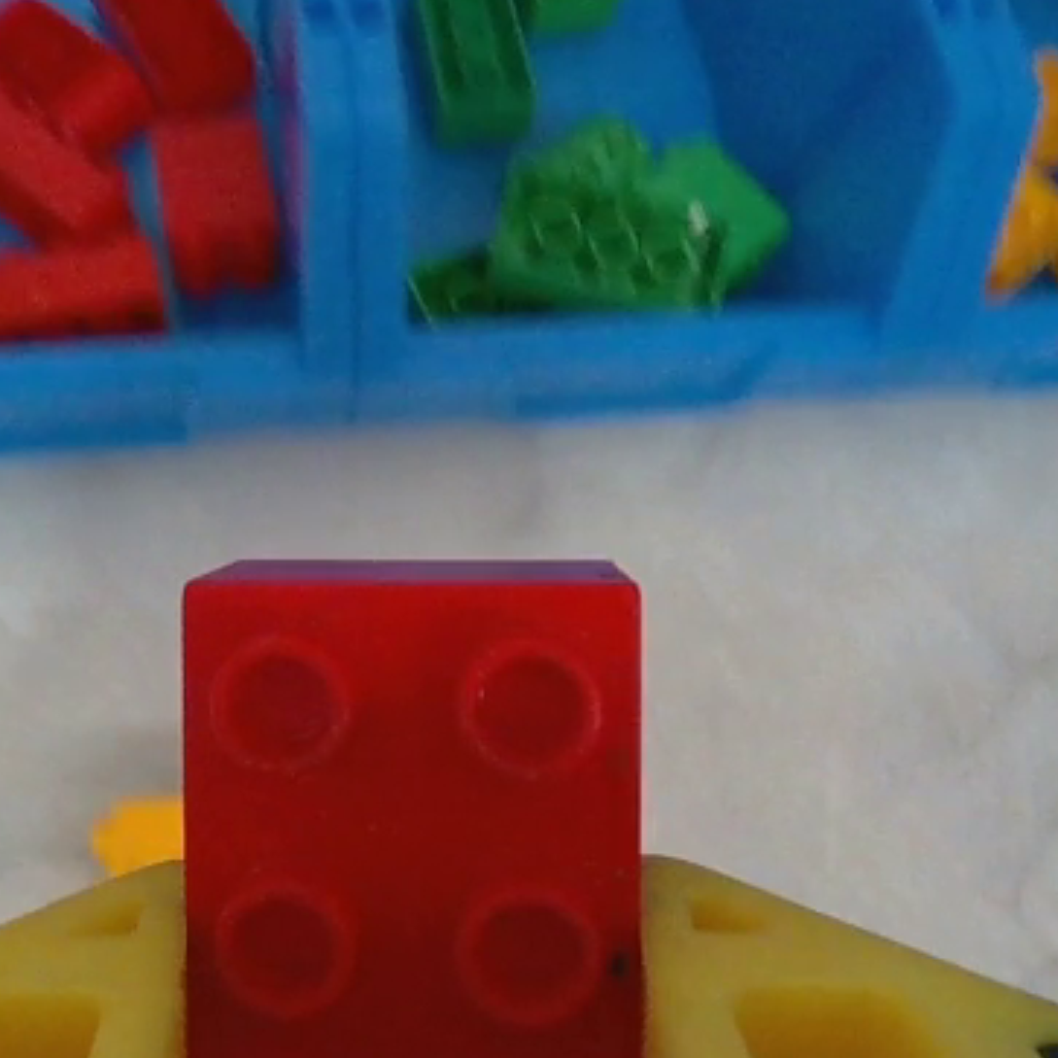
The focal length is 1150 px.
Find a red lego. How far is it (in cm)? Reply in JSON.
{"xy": [415, 733], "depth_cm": 7.4}
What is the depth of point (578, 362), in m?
0.294
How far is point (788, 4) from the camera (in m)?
0.338
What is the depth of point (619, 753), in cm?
7.3
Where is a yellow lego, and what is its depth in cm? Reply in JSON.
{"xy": [138, 835], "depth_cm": 27.2}
